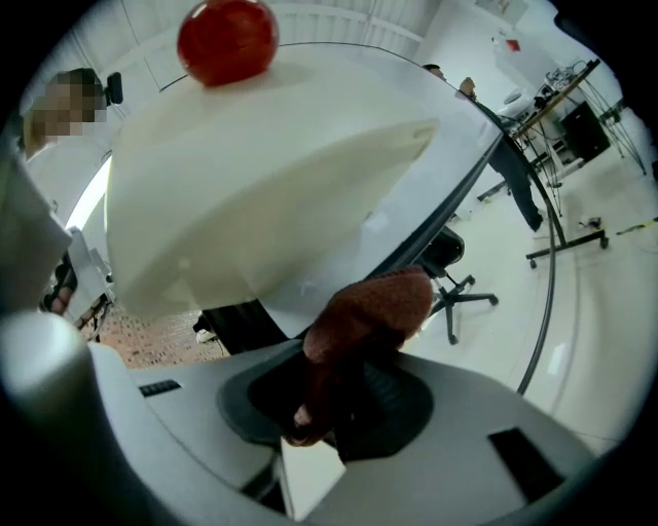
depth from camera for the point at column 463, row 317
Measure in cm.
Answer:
approx. 87.9 cm
